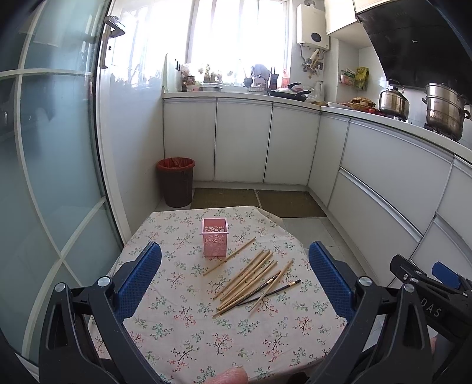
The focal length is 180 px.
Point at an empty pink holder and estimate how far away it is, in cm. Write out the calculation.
Location: (215, 241)
Edges: (214, 217), (214, 257)
Apparent span = 257 - 217 = 40 px
Actual span ≈ 12.6 cm
Distance = focal length × actual span / apparent span = 180 × 12.6 / 40 = 56.7 cm
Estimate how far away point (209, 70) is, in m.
1.547
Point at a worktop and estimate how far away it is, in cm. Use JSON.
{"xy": [183, 331], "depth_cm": 31.5}
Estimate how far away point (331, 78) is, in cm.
138.4
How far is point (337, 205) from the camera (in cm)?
107.0
